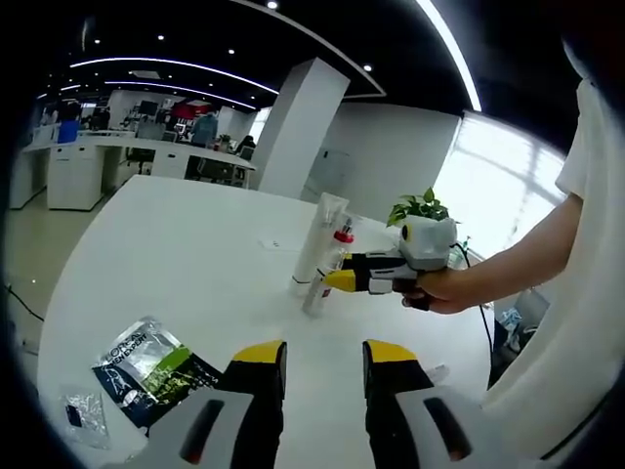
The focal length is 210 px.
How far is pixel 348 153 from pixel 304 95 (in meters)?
1.275

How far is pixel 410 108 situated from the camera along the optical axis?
2.351 meters

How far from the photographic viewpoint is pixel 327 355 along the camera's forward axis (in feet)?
0.838

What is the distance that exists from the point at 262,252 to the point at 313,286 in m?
0.175

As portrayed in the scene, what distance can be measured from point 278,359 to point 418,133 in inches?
120.97

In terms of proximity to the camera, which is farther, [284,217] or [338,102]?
[338,102]

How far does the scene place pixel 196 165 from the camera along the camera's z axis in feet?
7.885

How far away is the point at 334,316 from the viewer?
1.117 feet

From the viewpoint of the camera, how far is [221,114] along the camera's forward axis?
439.1 cm

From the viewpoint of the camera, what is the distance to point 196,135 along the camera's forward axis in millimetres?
2643

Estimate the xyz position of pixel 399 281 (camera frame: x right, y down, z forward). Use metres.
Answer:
(0.108, 0.048, 0.269)

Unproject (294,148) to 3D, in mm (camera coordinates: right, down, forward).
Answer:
(-355, -1288, 2447)

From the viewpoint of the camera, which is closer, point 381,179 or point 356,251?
point 356,251

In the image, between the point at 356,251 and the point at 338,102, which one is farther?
the point at 338,102

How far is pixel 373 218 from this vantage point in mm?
2805

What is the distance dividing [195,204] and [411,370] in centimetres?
64.4

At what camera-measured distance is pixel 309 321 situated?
30.4 centimetres

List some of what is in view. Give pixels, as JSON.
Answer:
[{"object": "green sachet", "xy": [146, 366]}]
